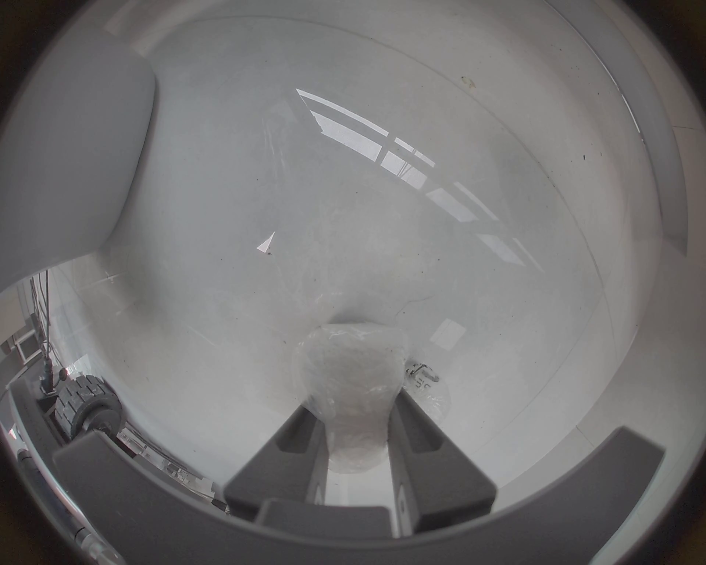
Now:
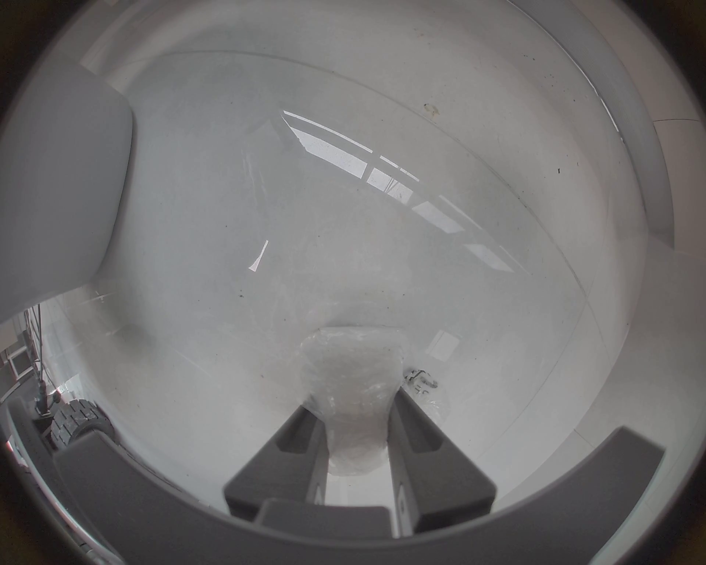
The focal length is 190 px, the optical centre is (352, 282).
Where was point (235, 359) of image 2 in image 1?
[242, 338]
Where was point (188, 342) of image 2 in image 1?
[197, 319]
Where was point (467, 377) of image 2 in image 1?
[470, 368]
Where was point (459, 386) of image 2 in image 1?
[462, 377]
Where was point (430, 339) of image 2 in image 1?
[436, 327]
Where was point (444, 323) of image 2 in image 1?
[451, 312]
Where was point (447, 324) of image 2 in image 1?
[454, 313]
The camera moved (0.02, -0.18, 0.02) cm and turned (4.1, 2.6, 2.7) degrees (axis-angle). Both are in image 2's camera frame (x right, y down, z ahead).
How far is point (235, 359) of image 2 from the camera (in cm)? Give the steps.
In image 1: (242, 338)
Lens distortion: too large to triangulate
Estimated depth ≈ 10.0 cm
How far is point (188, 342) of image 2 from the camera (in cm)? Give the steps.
In image 1: (197, 319)
Lens distortion: too large to triangulate
Estimated depth ≈ 9.6 cm
